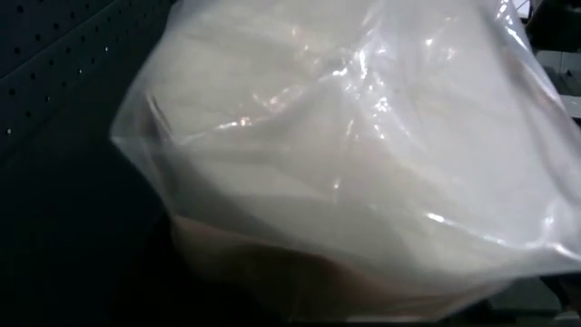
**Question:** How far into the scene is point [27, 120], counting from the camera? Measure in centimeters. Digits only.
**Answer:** 28.3

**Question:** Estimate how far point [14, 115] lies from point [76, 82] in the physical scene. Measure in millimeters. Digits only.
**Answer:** 76

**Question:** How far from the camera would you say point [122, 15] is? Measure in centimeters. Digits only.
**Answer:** 38.8

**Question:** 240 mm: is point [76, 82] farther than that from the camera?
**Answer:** yes

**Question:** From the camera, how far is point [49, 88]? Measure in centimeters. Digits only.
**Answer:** 30.2

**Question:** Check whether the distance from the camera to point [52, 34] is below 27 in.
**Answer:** yes

